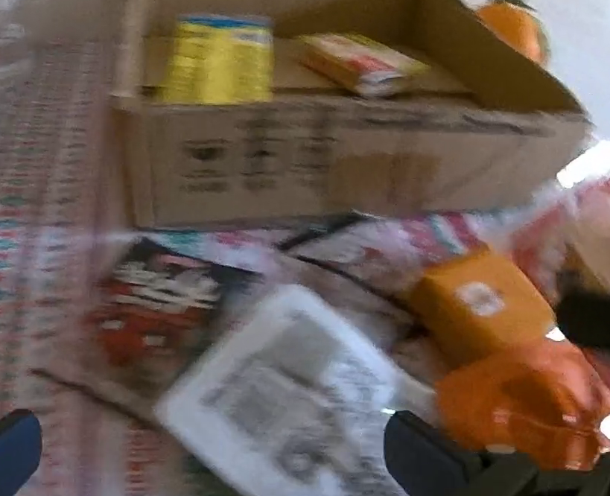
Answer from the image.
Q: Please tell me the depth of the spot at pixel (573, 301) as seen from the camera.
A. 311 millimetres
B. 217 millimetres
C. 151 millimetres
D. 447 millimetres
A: C.
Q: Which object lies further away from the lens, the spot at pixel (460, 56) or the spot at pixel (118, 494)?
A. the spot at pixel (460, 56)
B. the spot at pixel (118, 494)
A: A.
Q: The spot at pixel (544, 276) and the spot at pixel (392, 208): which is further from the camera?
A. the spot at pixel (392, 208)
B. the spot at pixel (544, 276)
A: A.
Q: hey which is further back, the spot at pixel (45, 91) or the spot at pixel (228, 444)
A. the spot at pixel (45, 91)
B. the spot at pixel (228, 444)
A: A.
